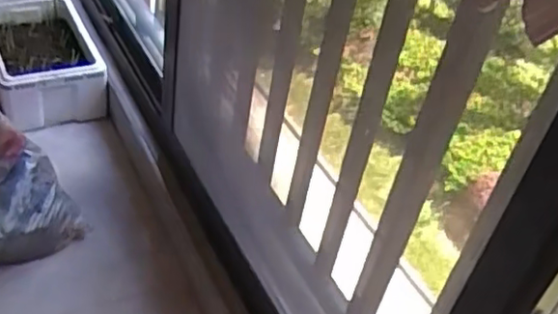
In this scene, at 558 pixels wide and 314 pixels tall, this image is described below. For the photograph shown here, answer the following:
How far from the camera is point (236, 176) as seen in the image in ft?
5.105

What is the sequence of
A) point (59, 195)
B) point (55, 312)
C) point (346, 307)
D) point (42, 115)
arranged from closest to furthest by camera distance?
point (346, 307) → point (55, 312) → point (59, 195) → point (42, 115)

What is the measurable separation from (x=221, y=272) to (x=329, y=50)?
55.7 centimetres

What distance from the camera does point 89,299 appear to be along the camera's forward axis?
1.457 m

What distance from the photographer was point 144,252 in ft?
5.267

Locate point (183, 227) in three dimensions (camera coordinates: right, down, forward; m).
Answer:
(-0.233, 0.173, 1.595)

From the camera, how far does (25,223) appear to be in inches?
55.38

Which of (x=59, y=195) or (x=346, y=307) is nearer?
(x=346, y=307)

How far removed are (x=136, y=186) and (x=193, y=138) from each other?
26.4 cm

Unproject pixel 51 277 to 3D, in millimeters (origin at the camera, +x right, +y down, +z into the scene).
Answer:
(-526, 279, 1472)

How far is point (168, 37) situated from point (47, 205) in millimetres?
496

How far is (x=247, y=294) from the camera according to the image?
138.7 centimetres

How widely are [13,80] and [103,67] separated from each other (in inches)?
9.69

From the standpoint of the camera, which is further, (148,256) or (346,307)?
(148,256)

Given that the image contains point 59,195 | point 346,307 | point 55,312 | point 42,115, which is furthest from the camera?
point 42,115

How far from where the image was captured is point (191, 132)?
1594 mm

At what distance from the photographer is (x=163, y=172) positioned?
1.657 metres

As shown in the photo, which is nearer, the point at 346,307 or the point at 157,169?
the point at 346,307

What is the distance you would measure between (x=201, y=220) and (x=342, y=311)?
44.0 cm

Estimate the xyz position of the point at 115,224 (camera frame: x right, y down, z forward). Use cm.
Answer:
(-41.8, 17.2, 164.8)

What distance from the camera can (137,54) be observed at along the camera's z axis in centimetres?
178.3

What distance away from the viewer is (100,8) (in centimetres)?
197.2

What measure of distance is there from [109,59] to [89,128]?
0.675 ft
